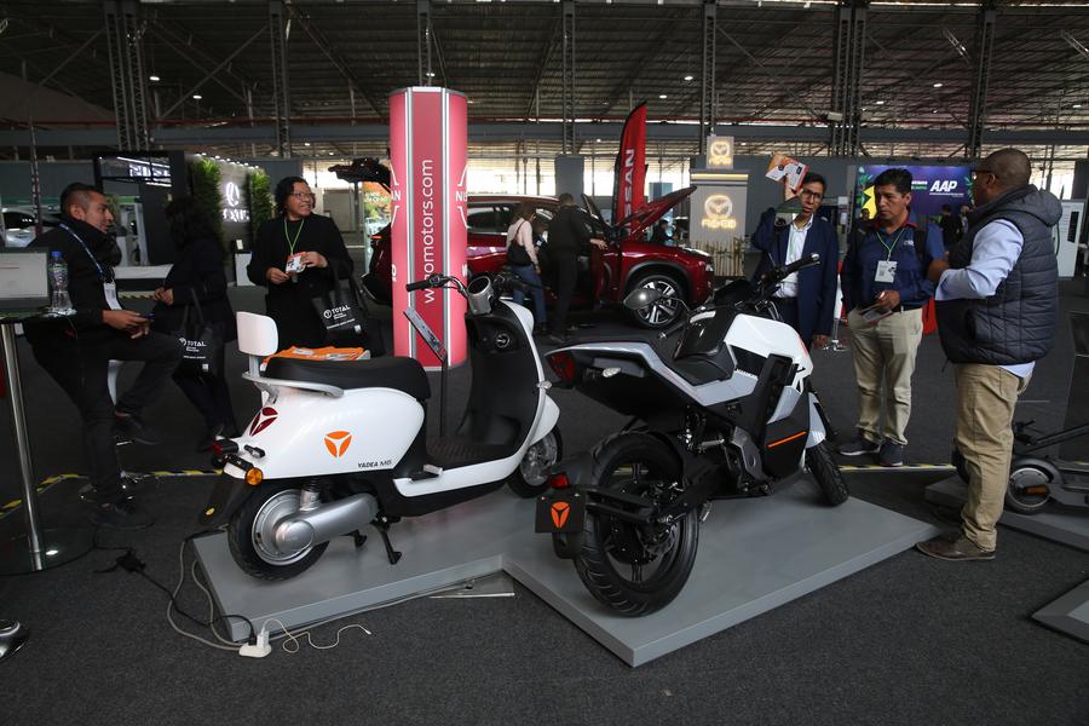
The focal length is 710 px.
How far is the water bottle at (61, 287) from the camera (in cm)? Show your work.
Endpoints: (59, 251), (62, 316)
Actual span ≈ 23.9 cm
Span in pixels = √((62 - 59)² + (316 - 251)²) = 65 px
Depth = focal length × actual span / span in pixels = 710 × 23.9 / 65 = 261.1 cm
